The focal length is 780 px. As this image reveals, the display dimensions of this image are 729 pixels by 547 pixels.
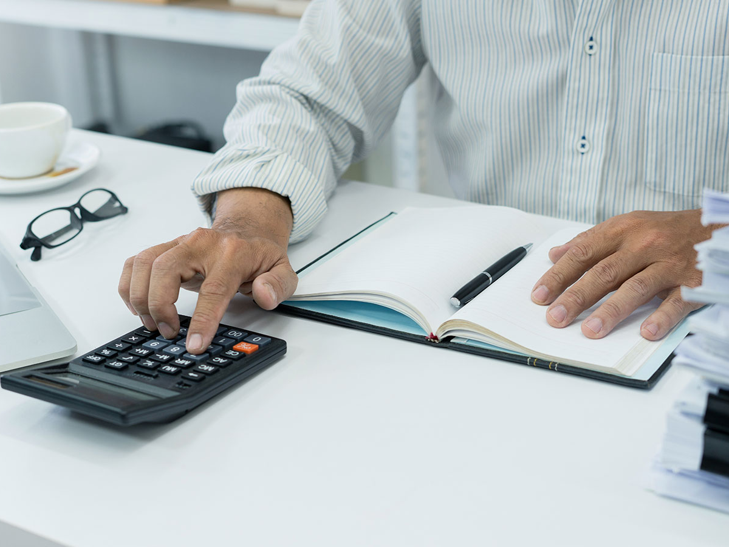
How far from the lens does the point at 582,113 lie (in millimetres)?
965

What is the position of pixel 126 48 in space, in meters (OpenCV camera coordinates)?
(-0.82, -0.77, 2.68)

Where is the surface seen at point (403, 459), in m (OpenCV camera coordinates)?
(0.02, 0.12, 0.49)

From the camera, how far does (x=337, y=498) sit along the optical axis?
17.9 inches

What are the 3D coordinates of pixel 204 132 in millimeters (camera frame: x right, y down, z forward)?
(-541, -475, 2640)

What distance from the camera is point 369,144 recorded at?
107 cm

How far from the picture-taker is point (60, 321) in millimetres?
651

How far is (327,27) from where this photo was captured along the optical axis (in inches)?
40.7

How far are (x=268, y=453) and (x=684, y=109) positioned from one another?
2.22 ft

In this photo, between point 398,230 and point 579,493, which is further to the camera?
point 398,230

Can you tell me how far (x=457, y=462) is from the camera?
19.1 inches

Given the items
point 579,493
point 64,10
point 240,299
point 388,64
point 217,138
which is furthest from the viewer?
point 217,138

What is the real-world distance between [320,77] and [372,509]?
663 millimetres

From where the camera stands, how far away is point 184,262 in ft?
2.14

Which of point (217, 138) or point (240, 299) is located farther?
point (217, 138)

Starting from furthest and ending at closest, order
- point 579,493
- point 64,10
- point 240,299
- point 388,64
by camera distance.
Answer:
point 64,10 > point 388,64 > point 240,299 > point 579,493

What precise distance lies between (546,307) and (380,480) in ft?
0.78

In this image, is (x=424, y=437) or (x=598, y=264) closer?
(x=424, y=437)

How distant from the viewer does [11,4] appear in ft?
6.96

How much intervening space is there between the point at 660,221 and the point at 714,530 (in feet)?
1.10

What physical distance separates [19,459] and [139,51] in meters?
2.40

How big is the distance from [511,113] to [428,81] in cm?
86

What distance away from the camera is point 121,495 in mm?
457
